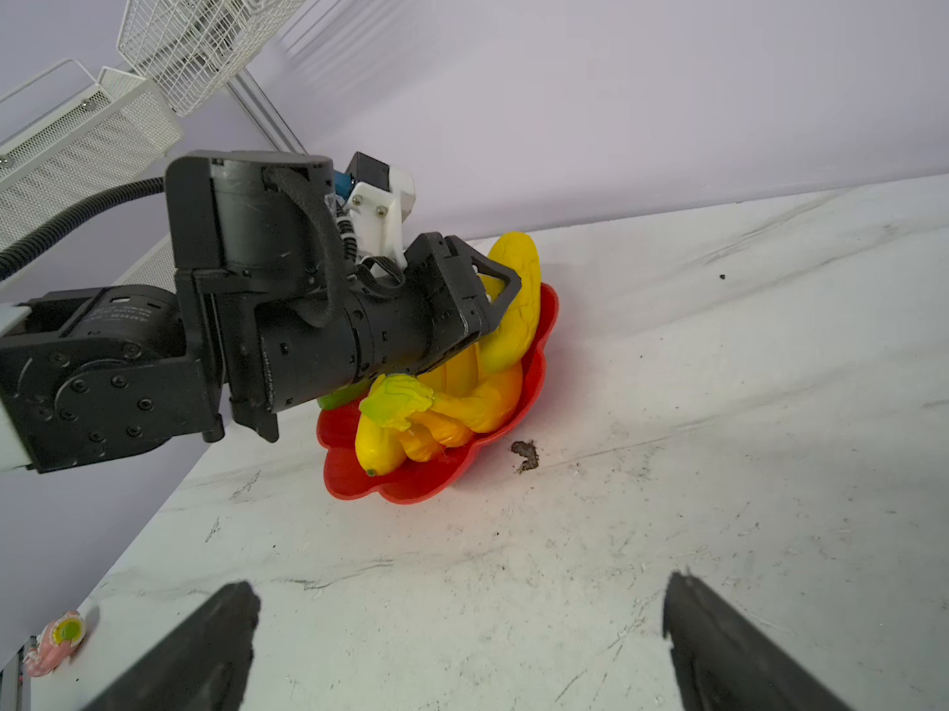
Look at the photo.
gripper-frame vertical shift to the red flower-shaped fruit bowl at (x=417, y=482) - 14.7 centimetres down
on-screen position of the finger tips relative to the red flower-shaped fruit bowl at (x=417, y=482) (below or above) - below
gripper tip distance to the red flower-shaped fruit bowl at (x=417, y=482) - 24.7 centimetres
